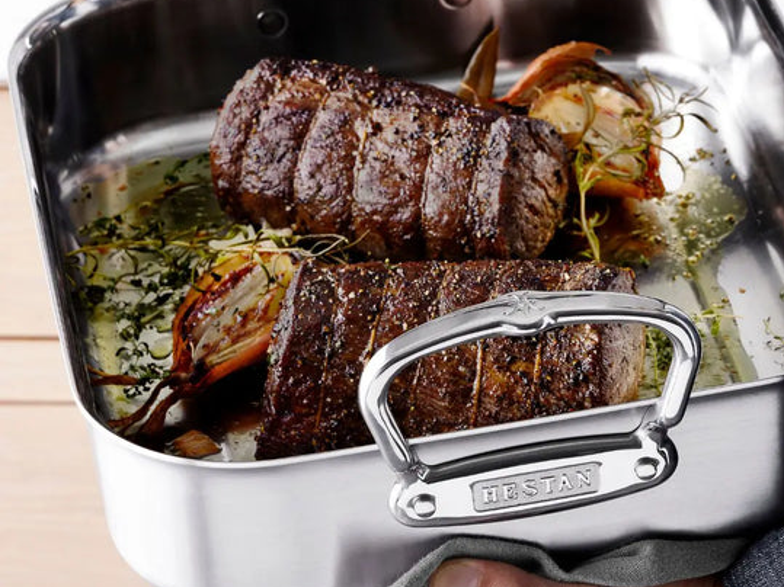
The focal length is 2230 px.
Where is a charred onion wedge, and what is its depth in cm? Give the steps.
Location: (216, 332)
Edges: (130, 435), (284, 250)
Apparent span = √((284 − 130)² + (435 − 250)²) = 241 px
True span ≈ 10.0 cm
Depth = focal length × true span ÷ apparent span = 2230 × 10.0 ÷ 241 = 92.5 cm
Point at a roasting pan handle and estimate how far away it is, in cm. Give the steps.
Location: (546, 459)
Edges: (386, 456), (697, 369)
Apparent span = √((697 − 386)² + (456 − 369)²) = 323 px
True span ≈ 11.2 cm
Depth = focal length × true span ÷ apparent span = 2230 × 11.2 ÷ 323 = 77.3 cm
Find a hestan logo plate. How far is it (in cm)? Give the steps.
Location: (536, 487)
Edges: (473, 499), (598, 475)
Apparent span = √((598 − 473)² + (499 − 475)²) = 127 px
True span ≈ 4.4 cm
Depth = focal length × true span ÷ apparent span = 2230 × 4.4 ÷ 127 = 77.3 cm
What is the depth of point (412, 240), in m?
1.00
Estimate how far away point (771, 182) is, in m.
1.06
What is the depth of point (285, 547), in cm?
78.4
